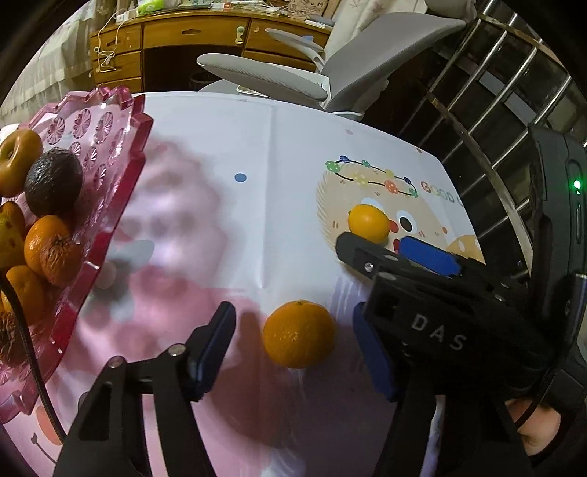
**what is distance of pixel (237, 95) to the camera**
24.7 cm

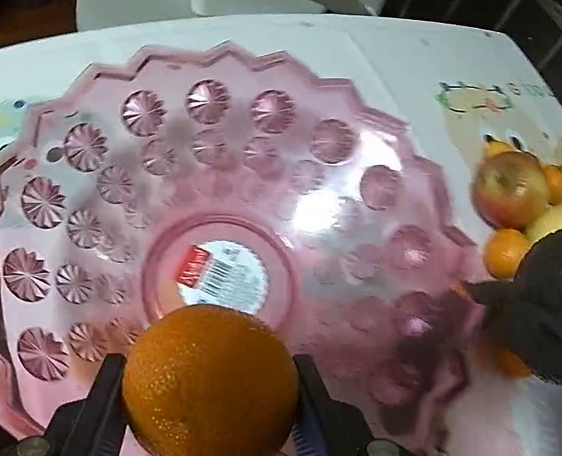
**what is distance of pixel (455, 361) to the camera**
21.3 cm

